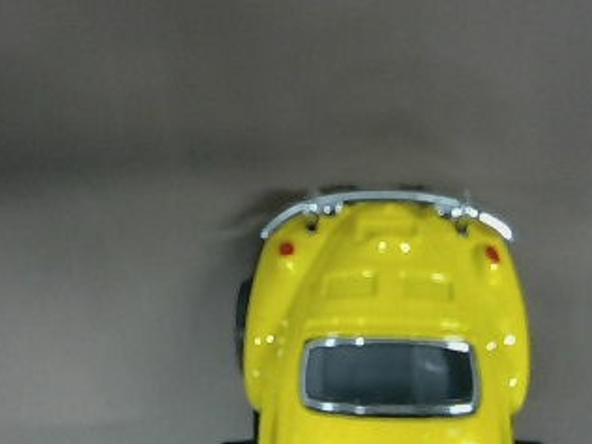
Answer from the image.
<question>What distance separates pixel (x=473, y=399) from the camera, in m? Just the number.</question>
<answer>0.130</answer>
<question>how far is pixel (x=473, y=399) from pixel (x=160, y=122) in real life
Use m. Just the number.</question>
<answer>0.071</answer>
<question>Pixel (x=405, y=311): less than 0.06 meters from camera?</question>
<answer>No.</answer>
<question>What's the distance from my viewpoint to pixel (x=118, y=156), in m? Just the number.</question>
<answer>0.156</answer>
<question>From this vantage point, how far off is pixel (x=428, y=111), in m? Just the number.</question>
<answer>0.149</answer>
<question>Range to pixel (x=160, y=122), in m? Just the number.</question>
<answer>0.153</answer>
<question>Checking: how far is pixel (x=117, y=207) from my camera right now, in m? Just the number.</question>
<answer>0.160</answer>
